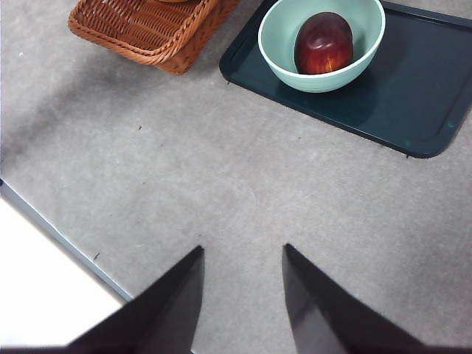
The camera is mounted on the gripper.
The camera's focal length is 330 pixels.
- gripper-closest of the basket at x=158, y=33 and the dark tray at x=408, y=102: The dark tray.
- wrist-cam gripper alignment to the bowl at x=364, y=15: Right: 12.4 cm and up: 10.2 cm.
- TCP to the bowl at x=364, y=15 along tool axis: 27.0 cm.
